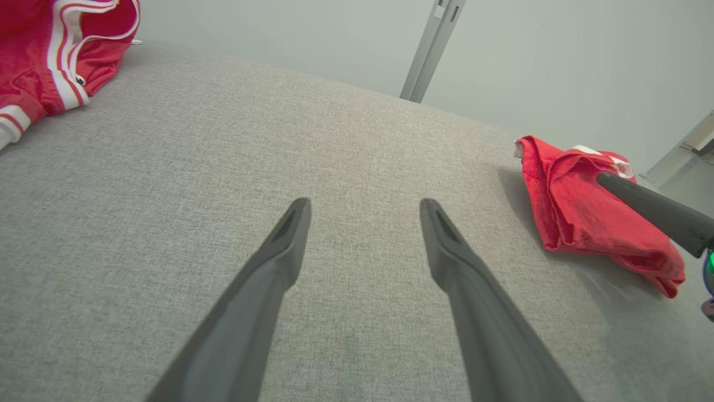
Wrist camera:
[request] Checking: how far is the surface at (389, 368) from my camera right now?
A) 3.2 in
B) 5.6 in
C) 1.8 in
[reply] B
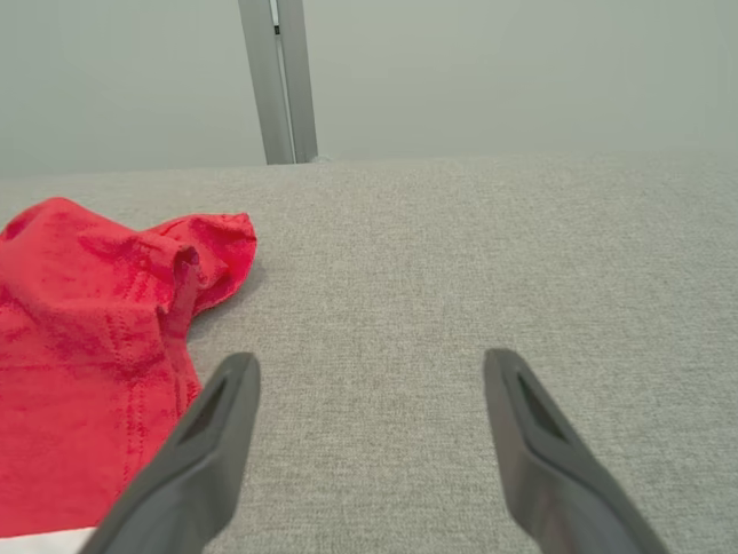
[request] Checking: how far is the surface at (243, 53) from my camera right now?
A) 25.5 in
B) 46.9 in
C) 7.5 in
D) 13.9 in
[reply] A
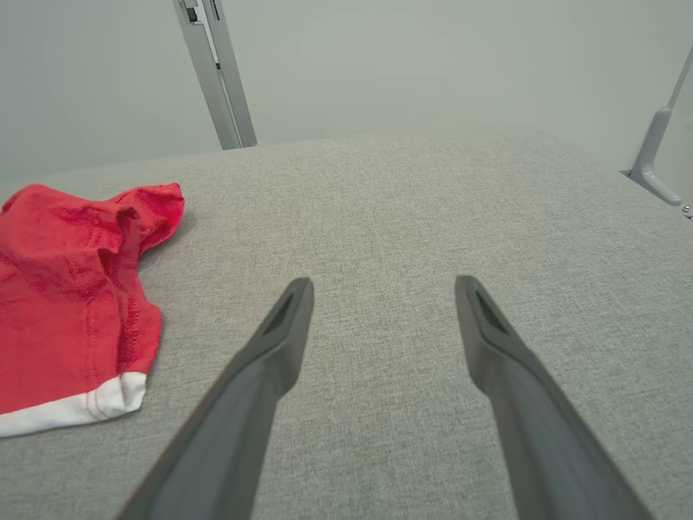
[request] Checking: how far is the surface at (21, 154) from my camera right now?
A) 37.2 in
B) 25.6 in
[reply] B
